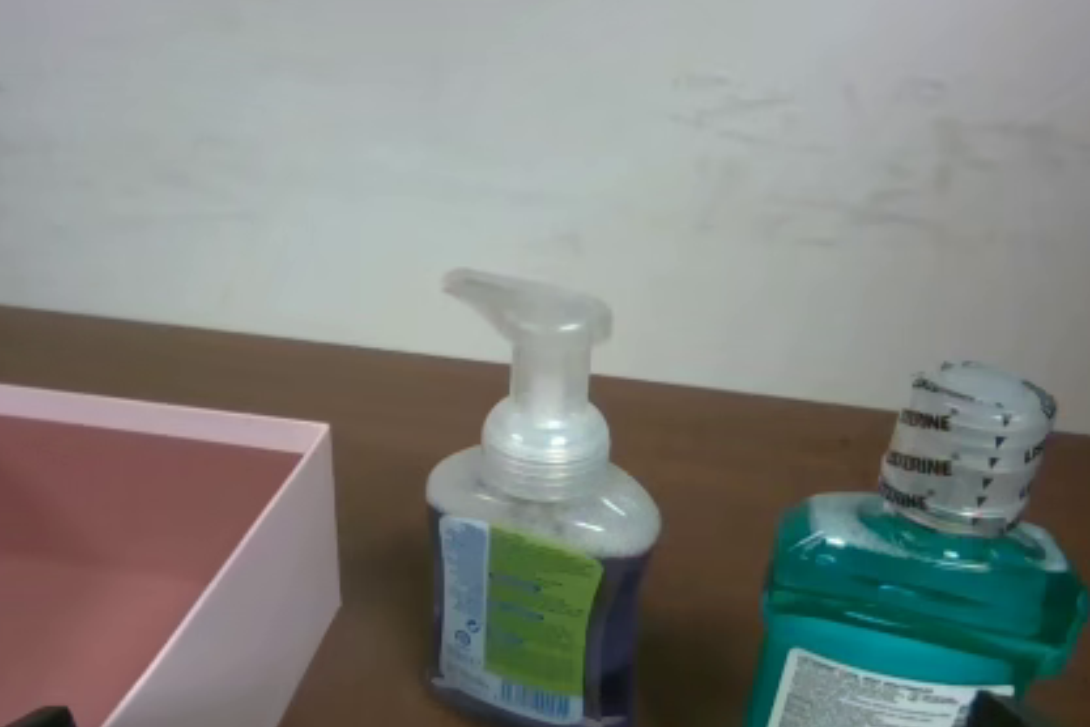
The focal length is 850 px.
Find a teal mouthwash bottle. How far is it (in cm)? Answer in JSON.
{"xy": [916, 668], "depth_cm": 21.3}
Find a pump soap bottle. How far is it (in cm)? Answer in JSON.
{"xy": [542, 540], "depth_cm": 27.1}
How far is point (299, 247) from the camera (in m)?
0.638
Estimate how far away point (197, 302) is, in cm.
67.8
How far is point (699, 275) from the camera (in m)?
0.586
